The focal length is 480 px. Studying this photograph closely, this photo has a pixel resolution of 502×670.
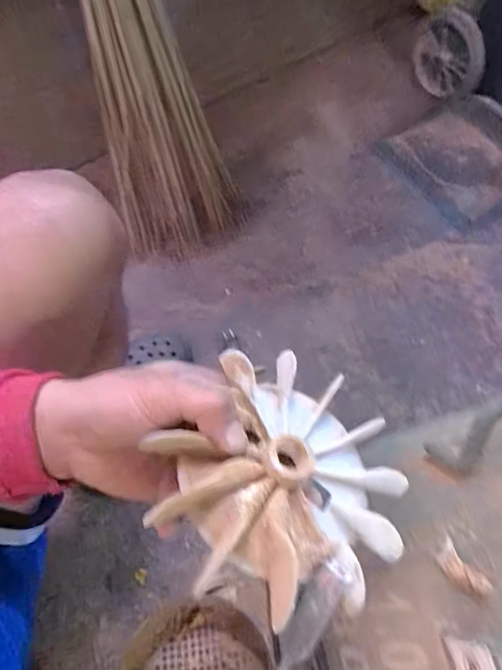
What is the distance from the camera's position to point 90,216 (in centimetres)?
36.5

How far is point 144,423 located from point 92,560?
0.501m

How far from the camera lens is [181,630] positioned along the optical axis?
0.626 m

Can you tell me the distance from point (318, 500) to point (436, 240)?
0.773m

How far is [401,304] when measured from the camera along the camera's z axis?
0.862m

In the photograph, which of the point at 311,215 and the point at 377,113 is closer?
the point at 311,215

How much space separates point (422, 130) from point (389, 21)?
10.62 inches

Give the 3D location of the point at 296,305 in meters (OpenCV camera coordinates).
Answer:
(0.077, -0.051, 0.832)

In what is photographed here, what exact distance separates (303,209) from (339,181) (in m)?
0.102

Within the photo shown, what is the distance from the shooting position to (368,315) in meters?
0.839

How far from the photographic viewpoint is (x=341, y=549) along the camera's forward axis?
0.238 meters

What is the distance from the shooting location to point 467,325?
84.6 centimetres

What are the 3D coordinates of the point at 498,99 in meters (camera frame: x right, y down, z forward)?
(0.502, -0.477, 0.984)

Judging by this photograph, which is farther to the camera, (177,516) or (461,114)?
(461,114)

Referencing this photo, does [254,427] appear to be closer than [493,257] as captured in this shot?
Yes

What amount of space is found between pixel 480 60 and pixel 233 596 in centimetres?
109.2

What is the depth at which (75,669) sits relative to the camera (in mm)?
603

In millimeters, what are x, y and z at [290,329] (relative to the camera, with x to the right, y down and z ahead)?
(67, -10, 820)

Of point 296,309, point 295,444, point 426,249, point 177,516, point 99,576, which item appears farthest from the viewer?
point 426,249

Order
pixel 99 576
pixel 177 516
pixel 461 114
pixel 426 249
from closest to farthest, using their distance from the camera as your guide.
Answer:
pixel 177 516 → pixel 99 576 → pixel 426 249 → pixel 461 114

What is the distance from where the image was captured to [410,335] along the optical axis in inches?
32.94

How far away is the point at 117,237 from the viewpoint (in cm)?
38.2

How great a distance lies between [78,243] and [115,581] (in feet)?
1.595
